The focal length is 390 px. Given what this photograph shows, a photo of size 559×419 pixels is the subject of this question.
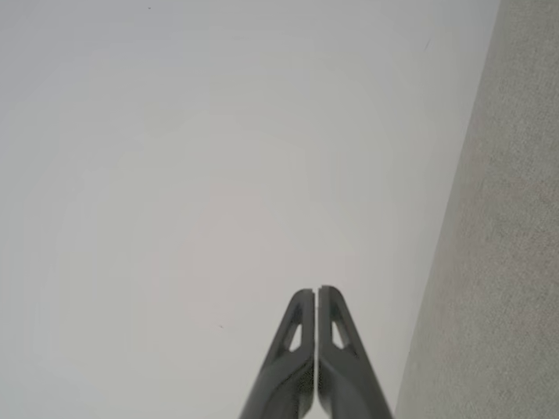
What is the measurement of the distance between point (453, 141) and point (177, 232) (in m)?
0.451

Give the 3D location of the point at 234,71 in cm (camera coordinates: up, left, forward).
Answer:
(18.7, 5.9, 54.3)

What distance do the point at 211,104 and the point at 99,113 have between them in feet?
0.503

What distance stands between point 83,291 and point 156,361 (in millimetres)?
198

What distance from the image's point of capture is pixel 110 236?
640 millimetres

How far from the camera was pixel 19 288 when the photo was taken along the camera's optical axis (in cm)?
69.8

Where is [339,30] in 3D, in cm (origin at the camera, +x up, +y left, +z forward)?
(23.2, -8.0, 50.8)

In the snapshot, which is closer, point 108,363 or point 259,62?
point 259,62

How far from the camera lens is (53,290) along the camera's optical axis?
0.701 m

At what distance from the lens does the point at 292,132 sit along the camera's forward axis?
57.4cm

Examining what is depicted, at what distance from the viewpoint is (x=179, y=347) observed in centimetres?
73.8

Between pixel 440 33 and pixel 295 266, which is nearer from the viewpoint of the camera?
pixel 440 33

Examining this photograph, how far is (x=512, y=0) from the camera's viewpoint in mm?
289

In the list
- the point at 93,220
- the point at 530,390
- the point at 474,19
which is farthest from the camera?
the point at 93,220

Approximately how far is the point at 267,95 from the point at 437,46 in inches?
9.28

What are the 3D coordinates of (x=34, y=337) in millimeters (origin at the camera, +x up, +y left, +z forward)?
(-244, 462, 745)

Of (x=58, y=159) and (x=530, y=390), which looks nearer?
(x=530, y=390)

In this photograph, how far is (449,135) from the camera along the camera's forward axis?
550 mm

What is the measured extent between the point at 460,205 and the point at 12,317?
775 mm

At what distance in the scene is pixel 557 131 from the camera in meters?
0.204

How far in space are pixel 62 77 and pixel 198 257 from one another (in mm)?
321

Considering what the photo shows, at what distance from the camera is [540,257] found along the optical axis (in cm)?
20.9

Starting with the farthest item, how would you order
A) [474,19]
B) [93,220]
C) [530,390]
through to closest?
[93,220]
[474,19]
[530,390]
